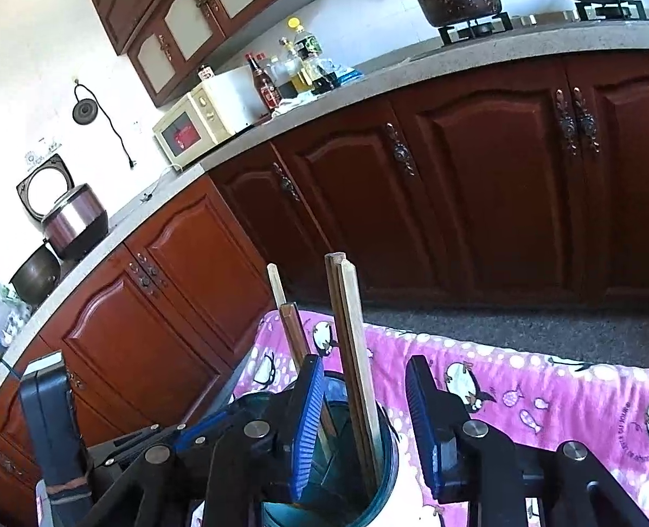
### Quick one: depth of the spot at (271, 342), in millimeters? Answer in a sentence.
Seen from the camera, the spot at (271, 342) lies at a depth of 474 millimeters.

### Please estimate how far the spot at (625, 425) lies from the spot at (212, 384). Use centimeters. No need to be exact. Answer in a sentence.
The Euclidean distance from the spot at (625, 425) to the spot at (212, 384) measures 130 centimeters.

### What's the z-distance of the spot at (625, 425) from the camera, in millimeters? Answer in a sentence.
The depth of the spot at (625, 425) is 153 millimeters.

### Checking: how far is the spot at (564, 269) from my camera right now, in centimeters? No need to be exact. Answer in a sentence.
The camera sees the spot at (564, 269) at a depth of 71 centimeters.

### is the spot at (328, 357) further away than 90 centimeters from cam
no

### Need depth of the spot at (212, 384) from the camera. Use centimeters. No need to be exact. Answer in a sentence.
The z-distance from the camera to the spot at (212, 384) is 120 centimeters.

